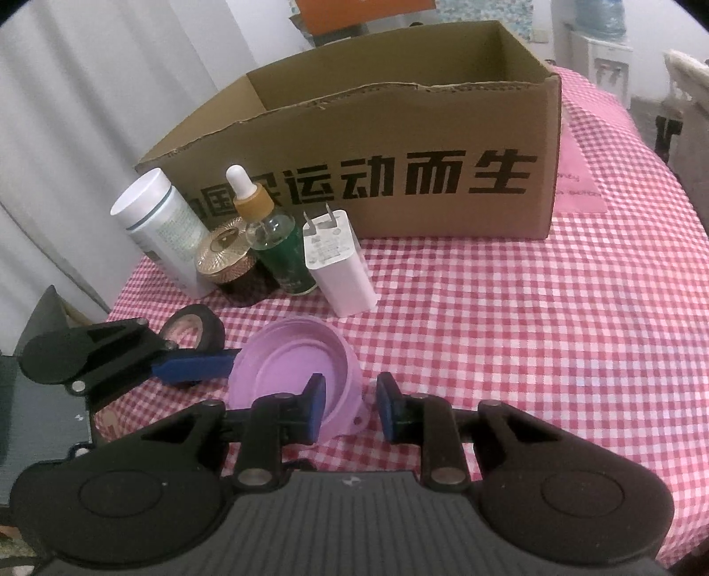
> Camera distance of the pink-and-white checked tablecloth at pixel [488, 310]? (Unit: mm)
174 millimeters.
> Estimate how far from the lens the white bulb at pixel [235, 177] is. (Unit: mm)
161 millimeters.
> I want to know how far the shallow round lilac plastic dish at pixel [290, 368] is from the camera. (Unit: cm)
17.1 centimeters.
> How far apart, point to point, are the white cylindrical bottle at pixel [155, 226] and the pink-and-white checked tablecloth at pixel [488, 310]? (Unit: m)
0.223 meters.
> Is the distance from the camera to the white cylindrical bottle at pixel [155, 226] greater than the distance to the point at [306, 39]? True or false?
False.
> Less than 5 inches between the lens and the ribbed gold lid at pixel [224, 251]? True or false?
False.
